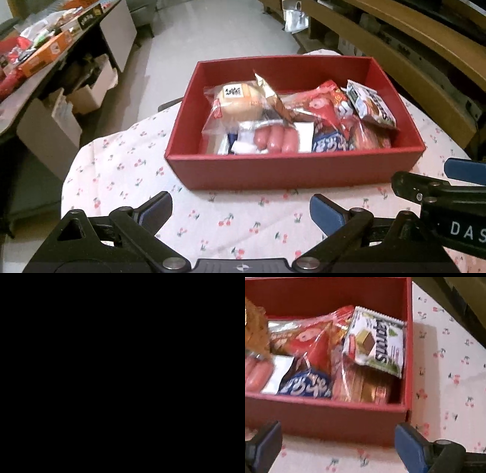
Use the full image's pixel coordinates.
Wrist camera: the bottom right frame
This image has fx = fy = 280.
Q: Camera-wise, the cherry-print tablecloth at (466, 402) or the red box at (275, 410), which is closer?
A: The red box.
Q: Taking depth into account, what's the distance between the red box at (275, 410) and the red packet at (307, 341), in cm? A rough figure will do. Spell it out.
A: Nine centimetres.
Q: What depth does the camera see the red packet at (307, 341) at, in cm? A rough figure will do. Spell it out.
A: Twenty-nine centimetres.
Q: Judging by depth only, is the spot at pixel (325, 373) nearer to the viewer than the spot at pixel (320, 281)? Return a boolean.
A: True
Q: How far does the camera sit from the green-and-white wafer pack at (376, 344), in cm? A rough figure will do. Spell it out.
A: Twenty-six centimetres.
